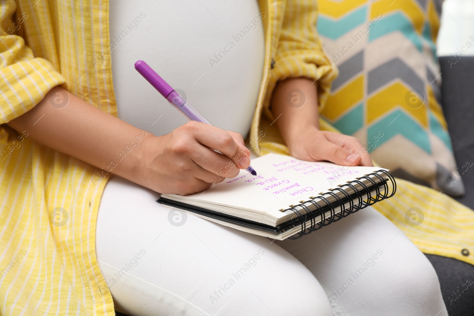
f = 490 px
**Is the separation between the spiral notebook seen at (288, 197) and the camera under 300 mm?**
No.

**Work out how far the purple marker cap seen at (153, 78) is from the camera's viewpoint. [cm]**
43.7

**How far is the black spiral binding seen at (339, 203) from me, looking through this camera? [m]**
0.423

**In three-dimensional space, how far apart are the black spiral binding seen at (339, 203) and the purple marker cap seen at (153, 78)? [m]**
0.198

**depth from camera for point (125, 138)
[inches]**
17.5

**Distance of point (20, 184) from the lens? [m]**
0.473

